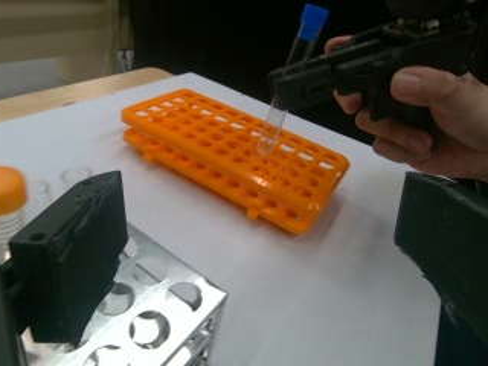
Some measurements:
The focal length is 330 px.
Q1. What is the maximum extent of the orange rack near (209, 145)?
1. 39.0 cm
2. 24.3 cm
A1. 2

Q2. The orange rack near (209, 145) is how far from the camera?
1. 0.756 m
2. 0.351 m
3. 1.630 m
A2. 2

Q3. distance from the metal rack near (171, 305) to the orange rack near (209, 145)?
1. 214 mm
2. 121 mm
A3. 1

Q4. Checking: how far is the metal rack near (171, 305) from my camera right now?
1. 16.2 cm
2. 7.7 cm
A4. 1

